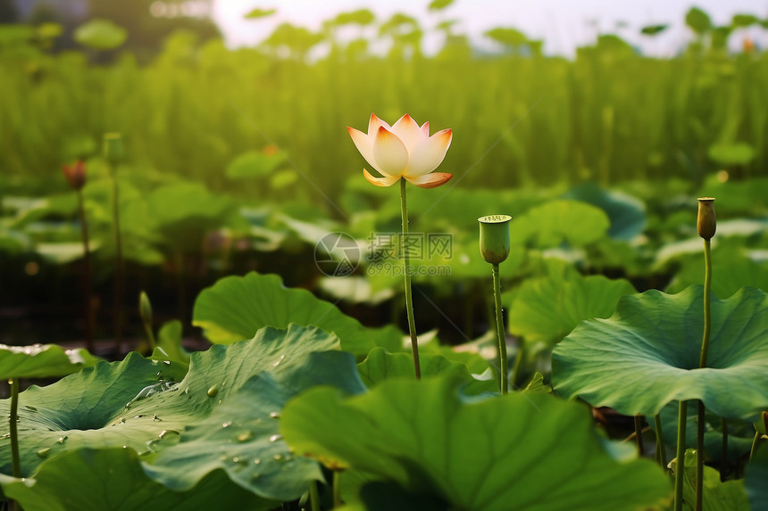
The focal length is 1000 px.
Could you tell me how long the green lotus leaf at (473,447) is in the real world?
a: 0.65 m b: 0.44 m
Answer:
b
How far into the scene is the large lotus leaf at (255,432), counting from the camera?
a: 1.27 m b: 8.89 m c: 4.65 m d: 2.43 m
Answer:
a
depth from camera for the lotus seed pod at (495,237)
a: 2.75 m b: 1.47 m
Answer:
b
